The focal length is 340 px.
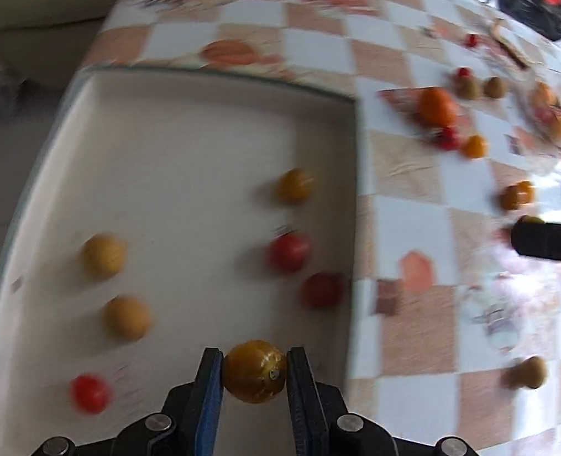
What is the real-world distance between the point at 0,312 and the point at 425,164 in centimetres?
32.7

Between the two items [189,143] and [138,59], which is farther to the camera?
[138,59]

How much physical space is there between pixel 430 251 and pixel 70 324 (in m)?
0.251

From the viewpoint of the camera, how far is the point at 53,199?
0.669 ft

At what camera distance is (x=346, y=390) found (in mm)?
157

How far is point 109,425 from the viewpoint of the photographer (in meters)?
0.156

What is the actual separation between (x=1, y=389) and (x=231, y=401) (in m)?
0.152

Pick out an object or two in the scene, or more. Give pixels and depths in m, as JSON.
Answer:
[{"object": "white tray", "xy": [169, 124], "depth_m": 0.240}, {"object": "tan fruit", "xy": [126, 318], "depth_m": 0.161}, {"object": "red tomato", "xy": [288, 252], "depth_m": 0.194}, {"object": "yellow-orange cherry tomato", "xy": [255, 373], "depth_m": 0.104}]

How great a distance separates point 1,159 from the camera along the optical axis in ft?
2.634

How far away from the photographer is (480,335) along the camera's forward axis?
0.216 metres

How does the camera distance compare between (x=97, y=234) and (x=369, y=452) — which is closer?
(x=369, y=452)

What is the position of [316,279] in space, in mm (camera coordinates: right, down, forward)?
(21, 30, 195)

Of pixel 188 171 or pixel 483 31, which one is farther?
pixel 483 31

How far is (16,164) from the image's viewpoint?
31.60 inches

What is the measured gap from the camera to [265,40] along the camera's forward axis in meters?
0.296

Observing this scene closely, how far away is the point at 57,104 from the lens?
898 mm

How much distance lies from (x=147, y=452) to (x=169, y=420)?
0.012 m

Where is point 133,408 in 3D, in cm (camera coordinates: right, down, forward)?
(-8.4, 10.2, 16.3)
